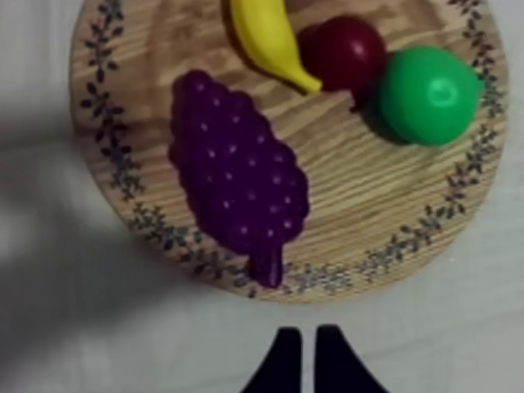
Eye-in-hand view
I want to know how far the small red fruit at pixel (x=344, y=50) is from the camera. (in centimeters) 29.3 centimeters.
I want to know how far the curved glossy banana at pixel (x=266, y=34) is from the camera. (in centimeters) 29.8 centimeters.
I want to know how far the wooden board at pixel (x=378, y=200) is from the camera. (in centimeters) 34.9 centimeters.
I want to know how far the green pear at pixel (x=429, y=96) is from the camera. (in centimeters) 29.7 centimeters.
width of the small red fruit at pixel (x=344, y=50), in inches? 2.2 inches.
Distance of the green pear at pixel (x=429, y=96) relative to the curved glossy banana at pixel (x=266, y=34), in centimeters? 11.3 centimeters.
